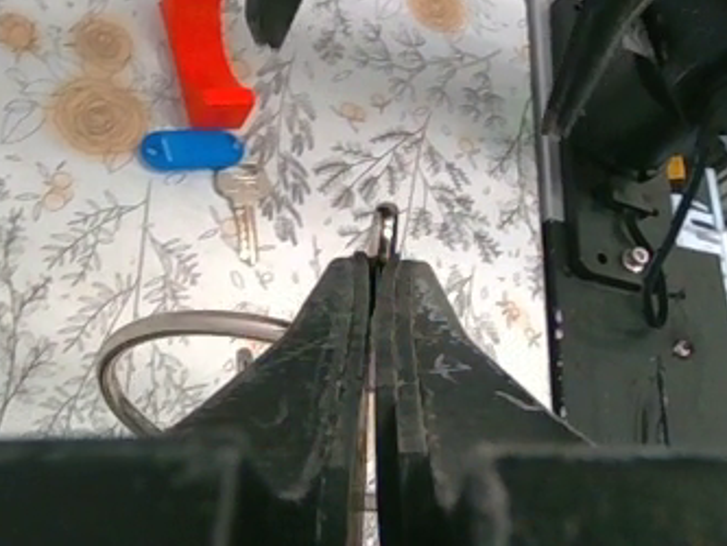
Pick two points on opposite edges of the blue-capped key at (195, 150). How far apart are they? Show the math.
Physical size ≈ 4.7 cm
Edges: (140, 150), (243, 150)
Apparent size = 243 - 140 = 103 px
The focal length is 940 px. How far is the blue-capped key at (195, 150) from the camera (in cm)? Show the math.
Depth = focal length * physical size / apparent size = 940 * 4.7 / 103 = 42.9 cm
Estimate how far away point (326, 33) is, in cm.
51.3
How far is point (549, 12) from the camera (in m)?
0.603
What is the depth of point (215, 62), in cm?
45.3
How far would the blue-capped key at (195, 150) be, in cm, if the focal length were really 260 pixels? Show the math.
Depth = focal length * physical size / apparent size = 260 * 4.7 / 103 = 11.9 cm
